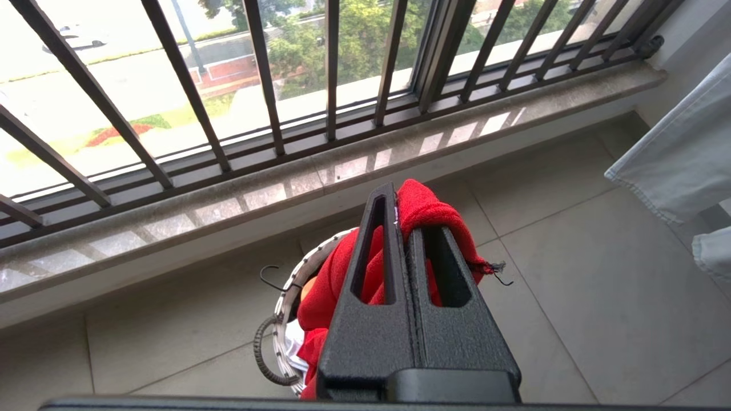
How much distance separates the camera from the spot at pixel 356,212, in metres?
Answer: 1.21
